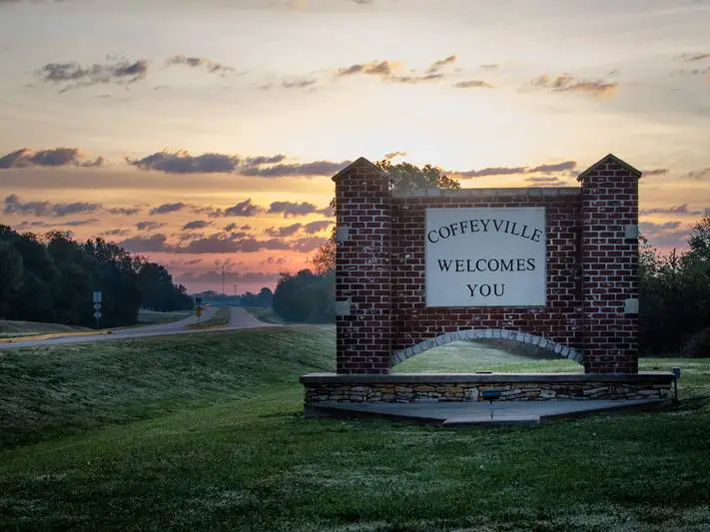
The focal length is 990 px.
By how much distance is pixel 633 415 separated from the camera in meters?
17.4

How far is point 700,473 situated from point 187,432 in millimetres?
10187

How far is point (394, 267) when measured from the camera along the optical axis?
1955cm

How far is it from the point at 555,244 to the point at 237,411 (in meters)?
9.06

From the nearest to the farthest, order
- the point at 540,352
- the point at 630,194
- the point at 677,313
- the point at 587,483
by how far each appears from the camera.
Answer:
the point at 587,483, the point at 630,194, the point at 677,313, the point at 540,352

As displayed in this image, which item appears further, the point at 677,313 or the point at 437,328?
the point at 677,313

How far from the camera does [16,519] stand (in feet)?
37.1

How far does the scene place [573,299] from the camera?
19385 millimetres

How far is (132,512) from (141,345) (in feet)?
90.2

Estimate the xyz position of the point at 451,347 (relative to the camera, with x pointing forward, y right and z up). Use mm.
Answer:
(66299, 6478, -5475)

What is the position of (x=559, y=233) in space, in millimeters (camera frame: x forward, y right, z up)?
(19451, 4022, 647)

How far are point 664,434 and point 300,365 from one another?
31.2 m

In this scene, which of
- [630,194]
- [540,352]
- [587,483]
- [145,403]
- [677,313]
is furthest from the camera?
[540,352]

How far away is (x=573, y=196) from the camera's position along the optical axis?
1940 cm

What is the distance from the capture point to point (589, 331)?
62.8 ft

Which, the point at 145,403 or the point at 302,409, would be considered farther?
the point at 145,403

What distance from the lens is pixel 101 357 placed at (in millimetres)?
33454

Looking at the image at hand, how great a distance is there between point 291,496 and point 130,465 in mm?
3701

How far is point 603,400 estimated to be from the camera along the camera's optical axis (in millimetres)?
18770

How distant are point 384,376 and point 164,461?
5.47 metres

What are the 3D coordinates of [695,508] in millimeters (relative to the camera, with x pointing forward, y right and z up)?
(10347, 3564, -2540)

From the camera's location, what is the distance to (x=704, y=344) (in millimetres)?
42377
